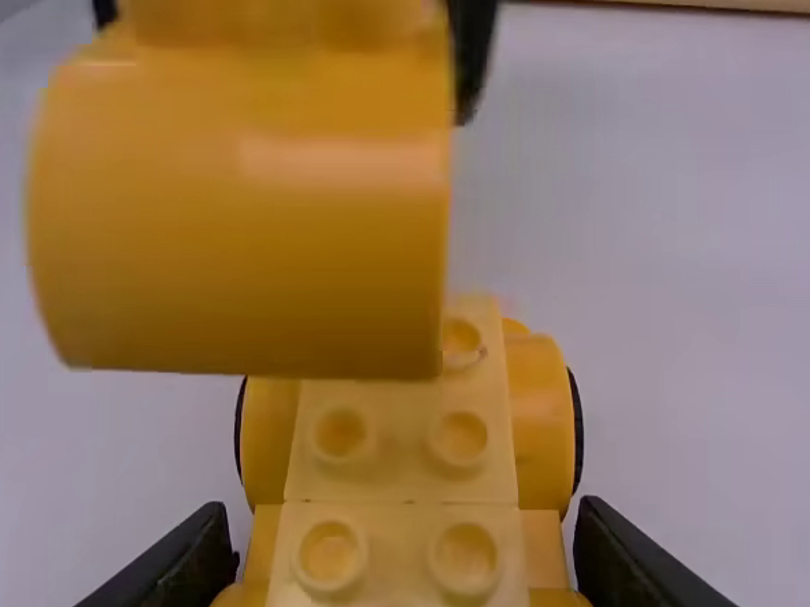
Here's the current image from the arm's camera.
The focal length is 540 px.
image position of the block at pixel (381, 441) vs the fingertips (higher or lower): higher
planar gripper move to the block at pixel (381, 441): 0.3 cm to the left, 3.1 cm up
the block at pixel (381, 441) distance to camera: 6.8 cm
